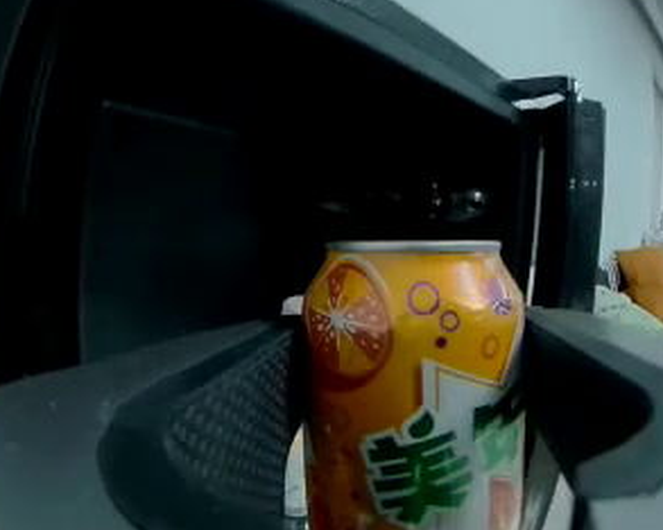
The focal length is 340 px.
As far as I can tell, the point at column 302, row 10 is 4.5 inches from the camera.
As far as I can tell, the orange drink can at column 412, row 431 is 3.4 inches from the camera.
As far as I can tell, the point at column 469, row 69 is 7.0 inches from the camera.
As far as I can tell, the point at column 376, row 46 is 5.4 inches from the camera.
